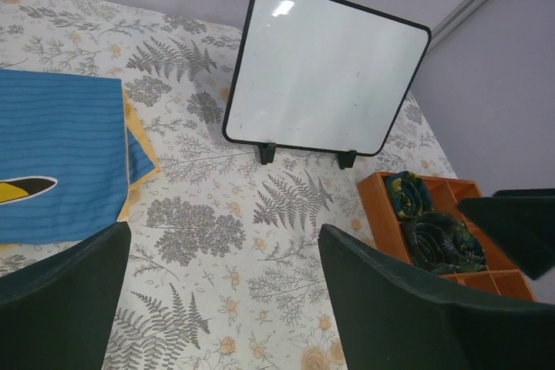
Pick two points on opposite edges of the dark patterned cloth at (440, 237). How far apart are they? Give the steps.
True size ~ 9.3 cm
Endpoints: (433, 212), (452, 272)
Apparent size = sqrt((452 - 433)**2 + (272 - 212)**2) = 63 px
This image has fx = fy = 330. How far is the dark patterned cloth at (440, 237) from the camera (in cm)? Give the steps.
Distance from the camera = focal length * true size / apparent size = 330 * 9.3 / 63 = 48.7 cm
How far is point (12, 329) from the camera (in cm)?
6.8
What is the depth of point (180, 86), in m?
0.52
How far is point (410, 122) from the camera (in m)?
0.74
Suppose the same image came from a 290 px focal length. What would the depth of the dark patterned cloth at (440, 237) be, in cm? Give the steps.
Distance from the camera = focal length * true size / apparent size = 290 * 9.3 / 63 = 42.8 cm
